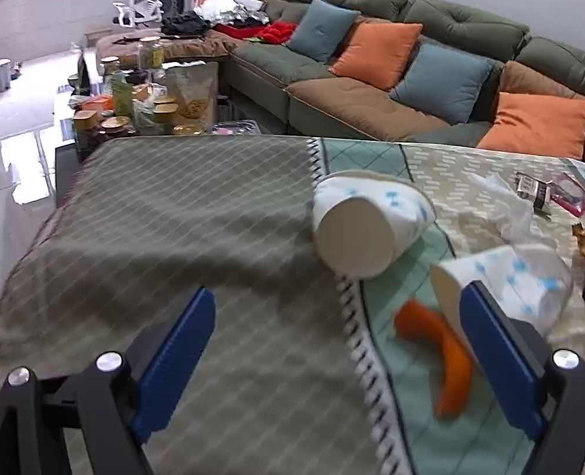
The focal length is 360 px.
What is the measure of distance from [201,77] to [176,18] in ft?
6.12

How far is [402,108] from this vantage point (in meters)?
1.45

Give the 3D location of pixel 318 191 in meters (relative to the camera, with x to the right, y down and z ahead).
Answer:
(0.019, -0.033, 0.261)

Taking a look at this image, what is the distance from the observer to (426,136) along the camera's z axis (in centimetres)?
122.4

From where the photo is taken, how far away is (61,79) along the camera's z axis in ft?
8.66

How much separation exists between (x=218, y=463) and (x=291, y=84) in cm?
170.1

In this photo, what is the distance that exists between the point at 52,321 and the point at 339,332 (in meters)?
0.17

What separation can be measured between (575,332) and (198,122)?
1053 mm

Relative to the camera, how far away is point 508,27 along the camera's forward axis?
1236 millimetres

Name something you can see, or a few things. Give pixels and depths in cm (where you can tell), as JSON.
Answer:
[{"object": "orange peel", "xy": [456, 374], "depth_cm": 16.3}, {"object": "crumpled white tissue", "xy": [508, 205]}, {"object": "cluttered coffee table", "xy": [152, 94]}, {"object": "cloth-covered table", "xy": [198, 211], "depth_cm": 25.1}]

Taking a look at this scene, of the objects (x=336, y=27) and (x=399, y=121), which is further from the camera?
(x=336, y=27)

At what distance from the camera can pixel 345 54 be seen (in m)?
1.76

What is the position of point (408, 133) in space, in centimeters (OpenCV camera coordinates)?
(42.3, -38.0, 123.9)

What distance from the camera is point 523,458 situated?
0.441 feet

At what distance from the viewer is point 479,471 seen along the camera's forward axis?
0.437 ft

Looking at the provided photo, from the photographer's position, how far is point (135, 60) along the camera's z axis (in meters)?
1.54

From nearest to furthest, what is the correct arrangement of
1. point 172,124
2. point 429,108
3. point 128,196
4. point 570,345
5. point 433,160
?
point 570,345 → point 128,196 → point 433,160 → point 172,124 → point 429,108

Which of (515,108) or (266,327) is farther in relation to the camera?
(515,108)
